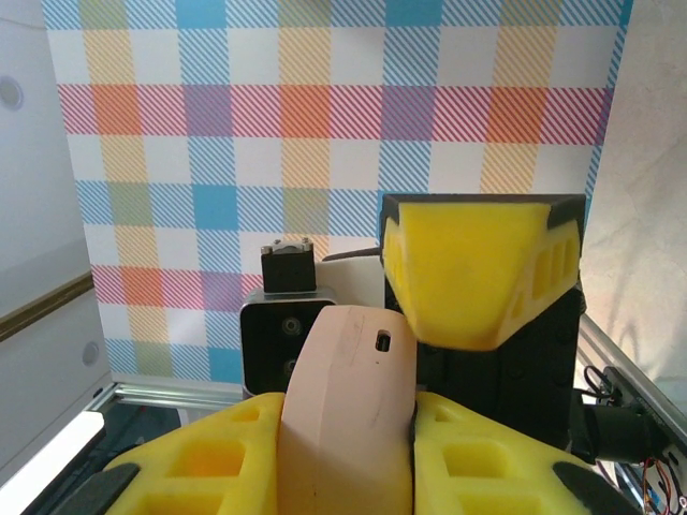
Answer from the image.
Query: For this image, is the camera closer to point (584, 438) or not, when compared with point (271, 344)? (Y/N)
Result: N
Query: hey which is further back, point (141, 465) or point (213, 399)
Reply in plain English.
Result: Of the two, point (141, 465) and point (213, 399), the farther is point (213, 399).
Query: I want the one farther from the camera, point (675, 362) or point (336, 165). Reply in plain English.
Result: In terms of distance to the camera, between point (675, 362) and point (336, 165) the larger belongs to point (336, 165).
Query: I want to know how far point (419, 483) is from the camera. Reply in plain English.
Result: Measured from the camera, point (419, 483) is 66 mm away.
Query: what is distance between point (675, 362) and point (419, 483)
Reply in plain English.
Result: The Euclidean distance from point (675, 362) to point (419, 483) measures 523 mm.
